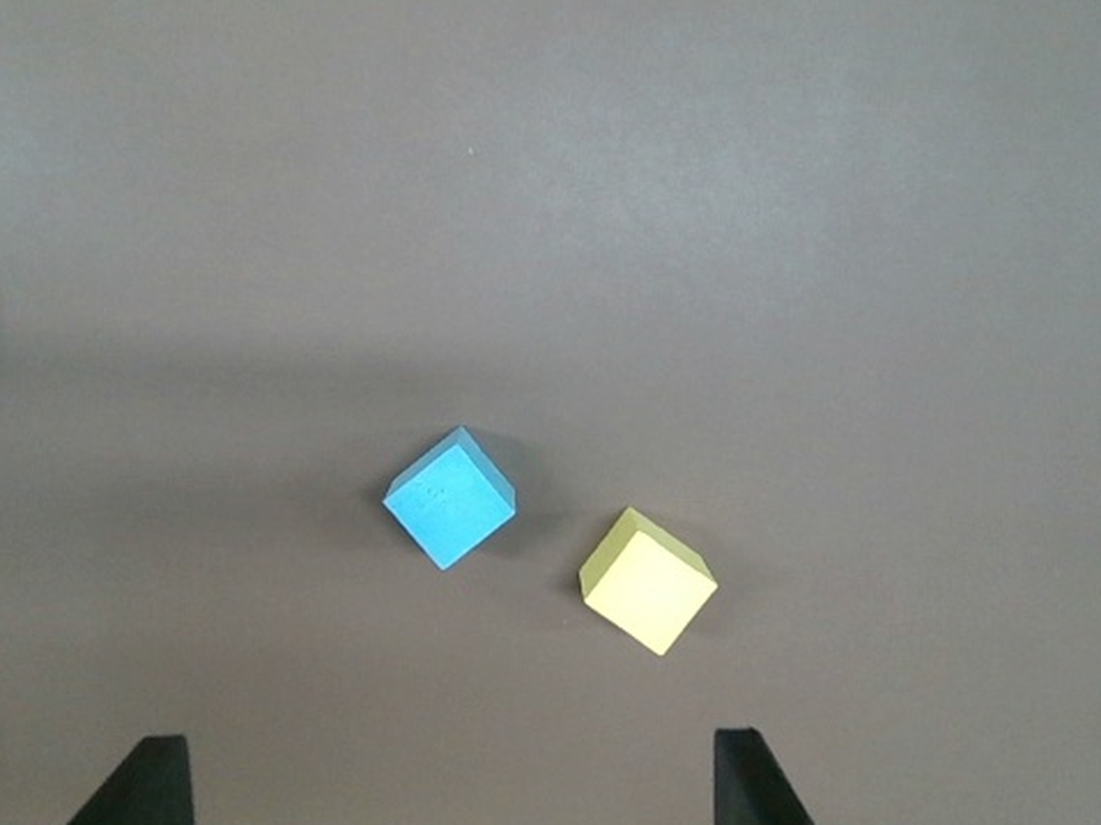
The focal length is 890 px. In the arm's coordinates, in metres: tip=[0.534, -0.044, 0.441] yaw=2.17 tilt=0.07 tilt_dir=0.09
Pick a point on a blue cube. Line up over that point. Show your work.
Blue cube: at (453, 497)
Where the gripper would land: (511, 394)
Error right in the image ≈ -0.035 m
Error up in the image ≈ -0.056 m
Image right, in the arm's axes = (cos(yaw), sin(yaw)) = (cos(2.17), sin(2.17)) = (-0.564, 0.826)
Image up, in the arm's axes = (-sin(yaw), cos(yaw)) = (-0.826, -0.564)
Move = error right × image right + error up × image up = -0.035 × (-0.564, 0.826) + (-0.056) × (-0.826, -0.564) = (0.066, 0.003) m
Target = tip + move = (0.534, -0.044) + (0.066, 0.003) = (0.600, -0.041) m
Length of the move = √(0.066² + 0.003²) = 0.066 m
Lined up before the move (within 0.02 m)? 0.066 ≥ 0.02, so no
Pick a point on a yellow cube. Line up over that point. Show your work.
Yellow cube: at (642, 577)
Where the gripper would land: (511, 394)
Error right in the image ≈ 0.083 m
Error up in the image ≈ -0.110 m
Image right, in the arm's axes = (cos(yaw), sin(yaw)) = (cos(2.17), sin(2.17)) = (-0.564, 0.826)
Image up, in the arm's axes = (-sin(yaw), cos(yaw)) = (-0.826, -0.564)
Move = error right × image right + error up × image up = 0.083 × (-0.564, 0.826) + (-0.110) × (-0.826, -0.564) = (0.044, 0.131) m
Target = tip + move = (0.534, -0.044) + (0.044, 0.131) = (0.578, 0.087) m
Length of the move = √(0.044² + 0.131²) = 0.138 m
Lined up before the move (within 0.02 m)? 0.138 ≥ 0.02, so no
